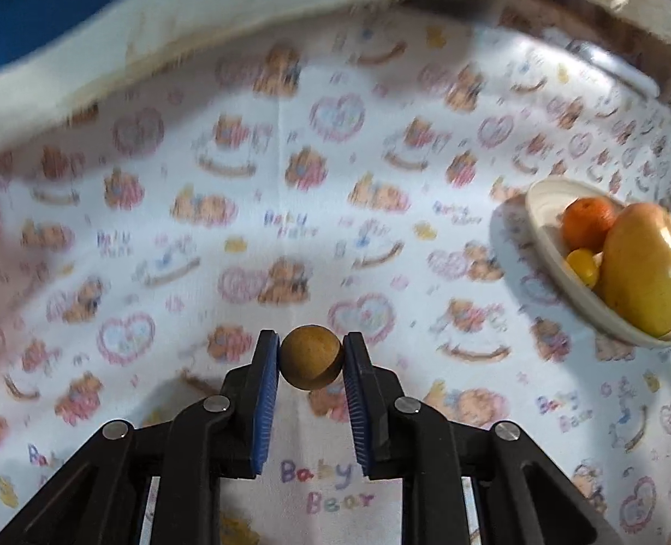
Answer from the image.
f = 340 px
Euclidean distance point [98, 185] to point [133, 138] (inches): 1.7
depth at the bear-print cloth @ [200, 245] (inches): 8.2
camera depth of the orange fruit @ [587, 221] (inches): 7.7
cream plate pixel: [545, 200]
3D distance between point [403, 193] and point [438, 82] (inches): 3.6
